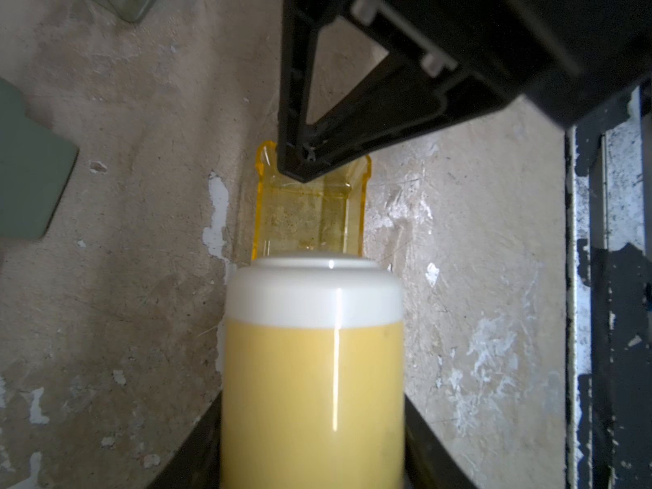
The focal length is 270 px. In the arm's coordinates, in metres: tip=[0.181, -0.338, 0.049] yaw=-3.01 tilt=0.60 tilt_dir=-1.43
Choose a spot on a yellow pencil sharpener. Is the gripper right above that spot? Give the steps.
Yellow pencil sharpener: at (312, 359)
Where the gripper would land: (315, 360)
Offset right in the picture: about 0.000 m
Offset up in the picture: about 0.019 m
Picture right, in the arm's axes = (cos(yaw), sin(yaw)) = (cos(-3.01), sin(-3.01)) = (-0.991, -0.131)
Picture up, in the arm's axes = (-sin(yaw), cos(yaw)) = (0.131, -0.991)
Move = offset right * picture right + offset up * picture up = 0.000 * (-0.991, -0.131) + 0.019 * (0.131, -0.991) = (0.002, -0.019) m
Target = tip + move = (0.181, -0.338) + (0.002, -0.019) = (0.183, -0.357) m
Length of the move = sqrt(0.002^2 + (-0.019)^2) = 0.019 m
Lined up (within 0.02 m)? 0.019 < 0.02, so yes
